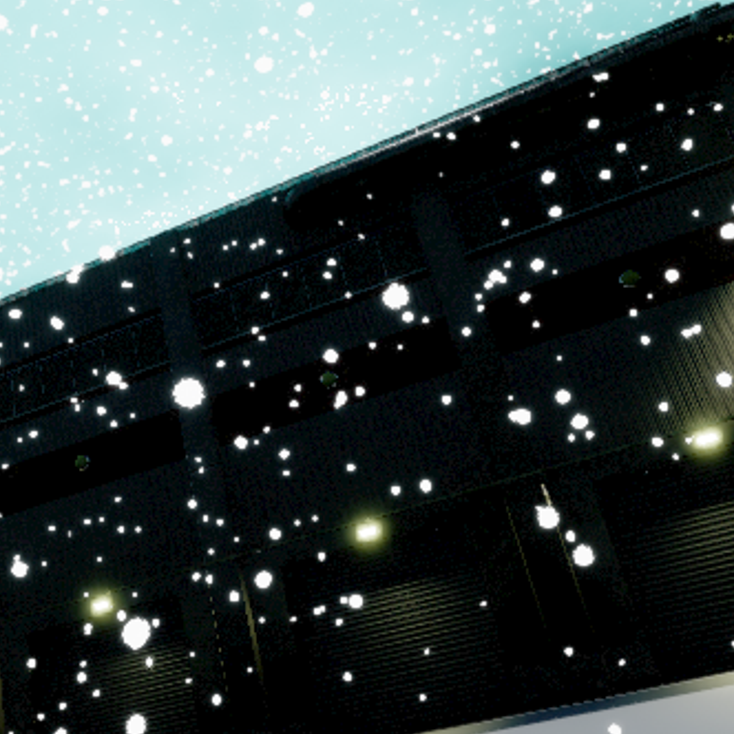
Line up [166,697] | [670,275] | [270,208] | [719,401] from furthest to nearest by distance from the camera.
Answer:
[270,208]
[166,697]
[719,401]
[670,275]

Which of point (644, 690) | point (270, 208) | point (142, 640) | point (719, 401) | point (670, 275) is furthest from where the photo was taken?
point (270, 208)

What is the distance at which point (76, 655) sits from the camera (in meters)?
19.7

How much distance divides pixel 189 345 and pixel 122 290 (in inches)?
131

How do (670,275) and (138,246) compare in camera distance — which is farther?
(138,246)

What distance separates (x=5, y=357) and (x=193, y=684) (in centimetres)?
1194

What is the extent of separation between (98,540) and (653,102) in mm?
19194

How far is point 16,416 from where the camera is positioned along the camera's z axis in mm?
21717

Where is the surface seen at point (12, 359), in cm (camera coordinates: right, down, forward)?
(-1160, -29, 2228)

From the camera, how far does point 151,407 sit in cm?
2050

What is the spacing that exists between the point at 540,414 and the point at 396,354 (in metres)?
3.95

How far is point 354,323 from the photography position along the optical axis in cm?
1938

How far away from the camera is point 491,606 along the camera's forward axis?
55.4 ft

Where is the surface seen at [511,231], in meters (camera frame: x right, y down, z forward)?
(3.76, -3.64, 18.91)

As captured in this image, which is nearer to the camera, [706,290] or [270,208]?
[706,290]

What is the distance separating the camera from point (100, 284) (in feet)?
72.2

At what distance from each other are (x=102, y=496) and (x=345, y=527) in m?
7.50

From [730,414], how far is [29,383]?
19748 millimetres

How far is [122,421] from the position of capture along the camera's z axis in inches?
813

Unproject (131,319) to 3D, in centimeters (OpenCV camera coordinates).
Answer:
(-734, -151, 2138)

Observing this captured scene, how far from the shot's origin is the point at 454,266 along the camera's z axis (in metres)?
18.8

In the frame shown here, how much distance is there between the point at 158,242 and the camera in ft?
70.6
